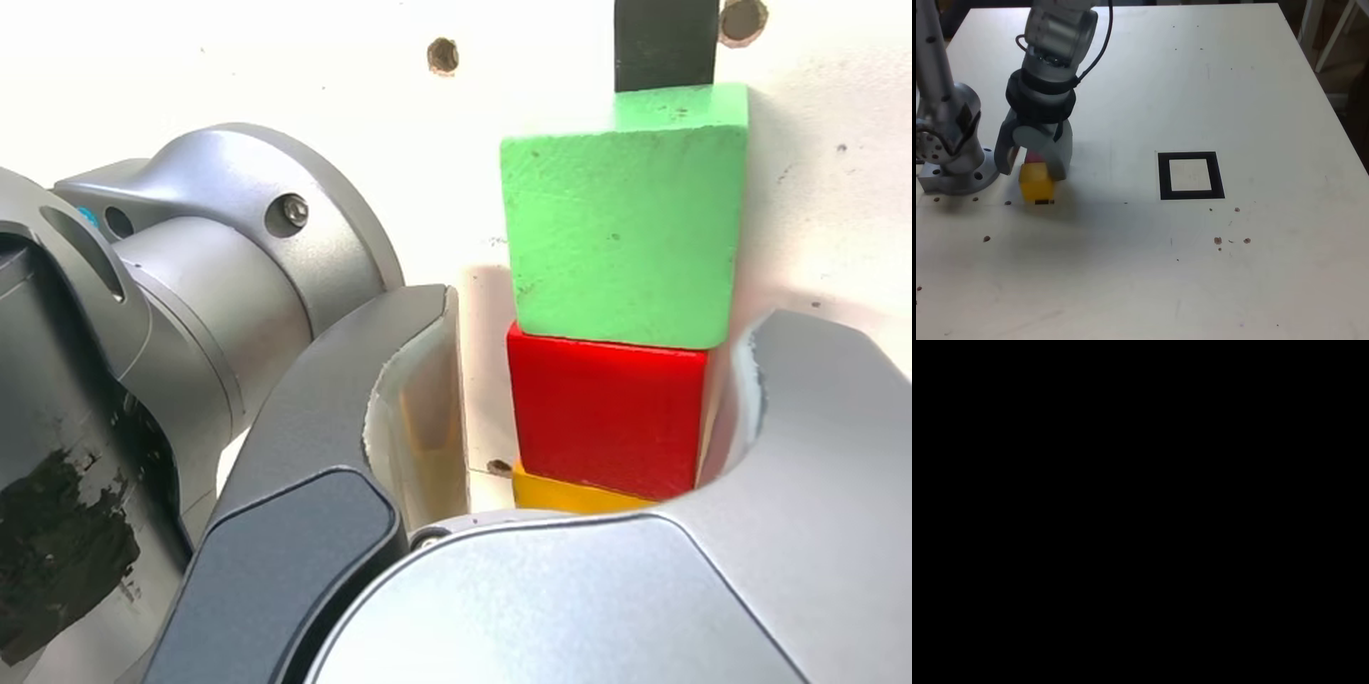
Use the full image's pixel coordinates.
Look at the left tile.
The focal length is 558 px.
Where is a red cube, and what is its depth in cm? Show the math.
Position in the image: (608, 405)
Edge pixels: (512, 401), (700, 429)
Size in the image = √((700 - 512)² + (429 - 401)²) = 190 px
Physical size ≈ 3.9 cm
Depth = focal length · physical size / size in the image = 558 · 3.9 / 190 = 11.5 cm
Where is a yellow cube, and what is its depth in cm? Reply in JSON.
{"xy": [578, 495], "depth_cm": 13.2}
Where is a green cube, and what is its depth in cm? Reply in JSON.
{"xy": [627, 220], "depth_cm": 9.7}
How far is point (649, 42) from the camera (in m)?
0.115
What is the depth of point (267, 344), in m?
0.155
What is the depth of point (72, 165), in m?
0.216
